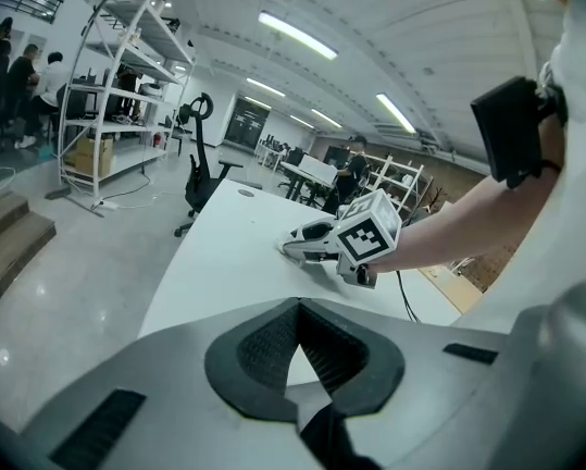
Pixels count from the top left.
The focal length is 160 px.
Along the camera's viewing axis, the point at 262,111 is 516 cm out.
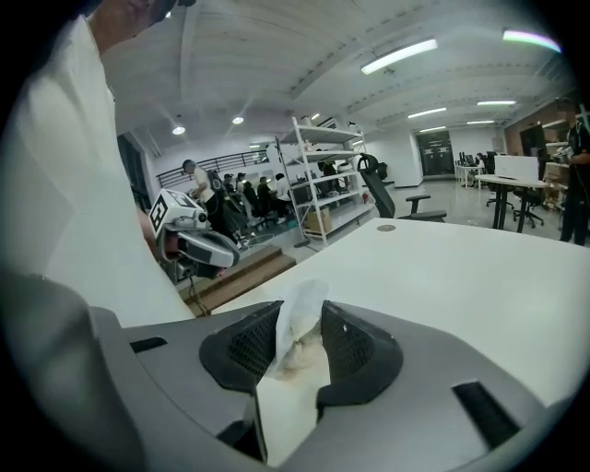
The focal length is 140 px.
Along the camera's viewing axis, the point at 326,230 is 223 cm out.
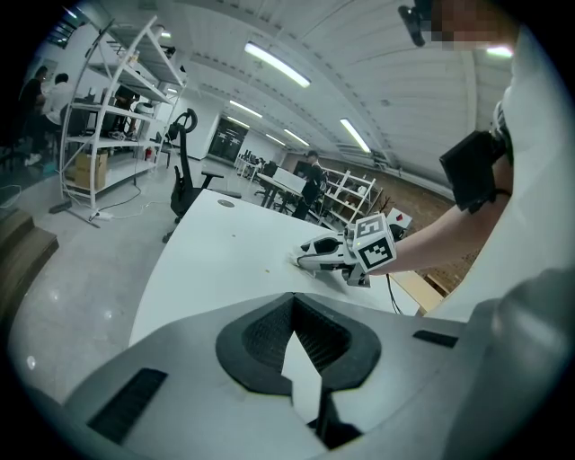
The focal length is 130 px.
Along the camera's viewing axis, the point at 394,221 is 270 cm out.
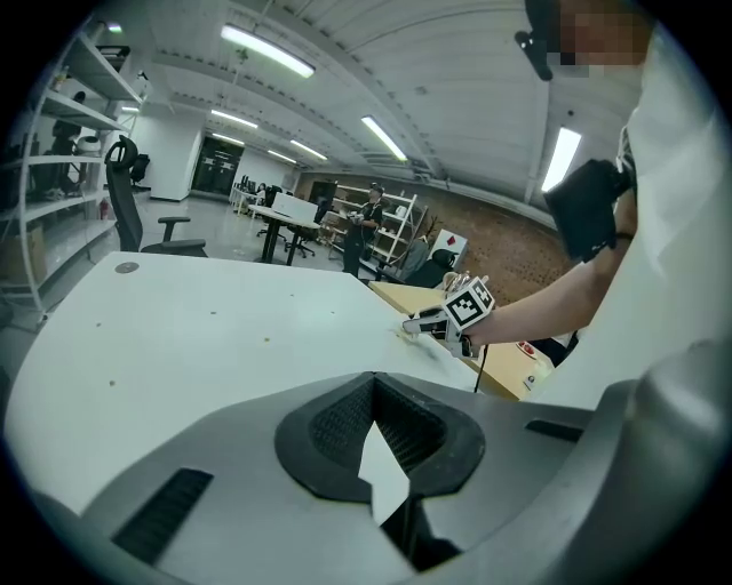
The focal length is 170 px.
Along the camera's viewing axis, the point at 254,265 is 44 cm out.
